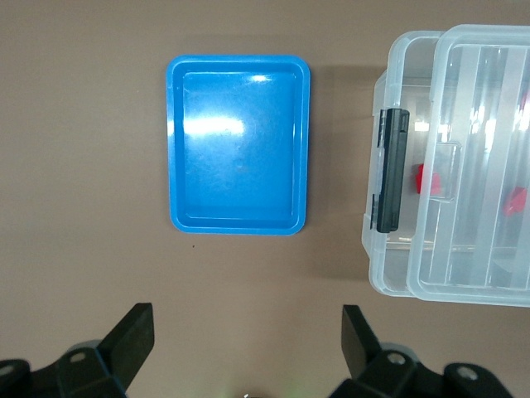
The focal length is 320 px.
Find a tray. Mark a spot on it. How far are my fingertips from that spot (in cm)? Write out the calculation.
Where the fingertips would meet: pixel (247, 324), depth ≈ 16.4 cm
Tray: pixel (238, 141), depth ≈ 62.8 cm
Ahead = object depth − fingertip depth = 62.8 − 16.4 = 46.4 cm
Right of the fingertips ≈ -4.6 cm
Down from the fingertips ≈ -18.2 cm
Straight-line distance = √(ahead² + right² + down²) = √(46.4² + (-4.6)² + (-18.2)²) = 50.1 cm
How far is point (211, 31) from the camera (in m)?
0.600
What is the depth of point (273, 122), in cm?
62.0
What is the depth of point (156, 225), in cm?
66.5
